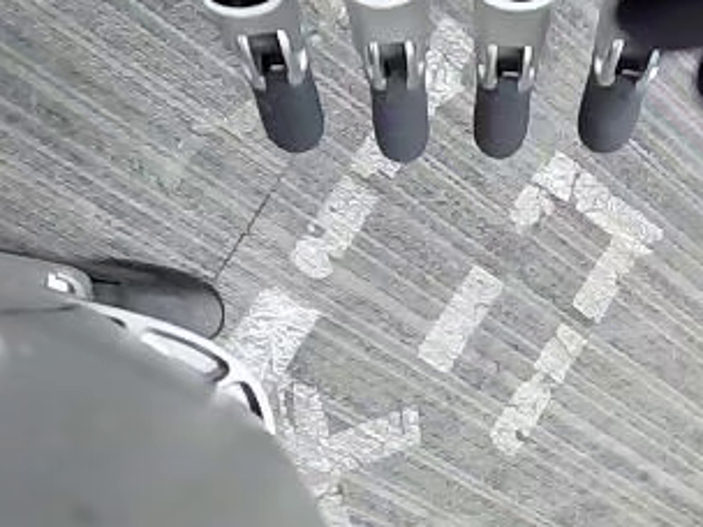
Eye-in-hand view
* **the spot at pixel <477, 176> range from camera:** 65.6 centimetres.
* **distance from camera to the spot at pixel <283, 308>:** 63.5 centimetres.
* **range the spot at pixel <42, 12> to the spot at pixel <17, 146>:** 10.5 centimetres.
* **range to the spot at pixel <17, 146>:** 59.0 centimetres.
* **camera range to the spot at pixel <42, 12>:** 58.3 centimetres.
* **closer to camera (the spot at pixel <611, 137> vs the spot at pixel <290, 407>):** The spot at pixel <611, 137>.
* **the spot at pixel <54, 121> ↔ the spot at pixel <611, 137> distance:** 51.2 centimetres.
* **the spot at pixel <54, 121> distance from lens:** 59.2 centimetres.
